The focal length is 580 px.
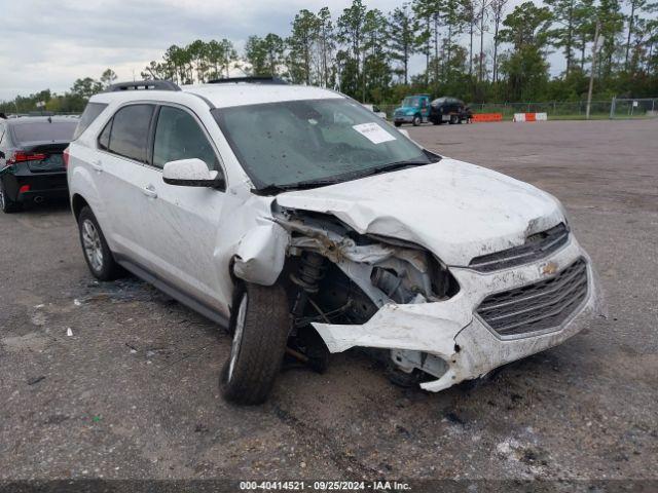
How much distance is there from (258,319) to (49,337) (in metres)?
2.28

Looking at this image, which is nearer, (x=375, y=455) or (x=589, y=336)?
(x=375, y=455)

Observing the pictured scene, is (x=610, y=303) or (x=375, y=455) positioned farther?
(x=610, y=303)

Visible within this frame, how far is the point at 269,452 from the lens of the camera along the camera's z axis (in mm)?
2918

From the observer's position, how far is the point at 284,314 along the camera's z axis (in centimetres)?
314

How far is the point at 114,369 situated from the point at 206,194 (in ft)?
4.37

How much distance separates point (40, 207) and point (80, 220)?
521 centimetres

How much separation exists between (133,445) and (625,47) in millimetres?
89090

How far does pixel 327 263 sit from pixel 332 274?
0.13 meters

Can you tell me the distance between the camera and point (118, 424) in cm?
324

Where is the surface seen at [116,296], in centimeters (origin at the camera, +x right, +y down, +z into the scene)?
(-195, 46, 536)

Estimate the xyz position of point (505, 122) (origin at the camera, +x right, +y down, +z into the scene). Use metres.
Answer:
(13.62, -9.57, 45.03)

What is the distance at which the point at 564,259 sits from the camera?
10.6 ft

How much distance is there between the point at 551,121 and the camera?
42750 millimetres

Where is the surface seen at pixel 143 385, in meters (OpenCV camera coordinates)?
(-1.16, 0.87, 3.66)

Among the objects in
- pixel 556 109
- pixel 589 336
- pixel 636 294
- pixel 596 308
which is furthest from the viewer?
pixel 556 109

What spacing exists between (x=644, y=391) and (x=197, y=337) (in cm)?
295

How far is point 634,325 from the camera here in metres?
4.19

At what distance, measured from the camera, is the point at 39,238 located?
786 cm

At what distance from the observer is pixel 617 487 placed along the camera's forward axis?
255 centimetres

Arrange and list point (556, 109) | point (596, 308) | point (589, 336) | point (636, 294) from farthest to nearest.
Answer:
point (556, 109), point (636, 294), point (589, 336), point (596, 308)

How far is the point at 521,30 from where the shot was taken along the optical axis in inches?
2854

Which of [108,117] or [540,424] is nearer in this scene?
[540,424]
